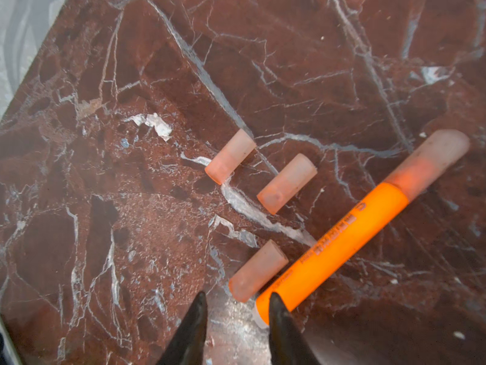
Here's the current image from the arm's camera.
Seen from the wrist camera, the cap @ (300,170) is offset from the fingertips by 3.9 cm right.
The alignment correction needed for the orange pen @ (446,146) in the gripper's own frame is 10.5 cm right and 5.8 cm up.
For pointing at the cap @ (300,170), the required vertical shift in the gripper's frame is up.
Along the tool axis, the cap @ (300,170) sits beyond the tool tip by 4.6 cm.
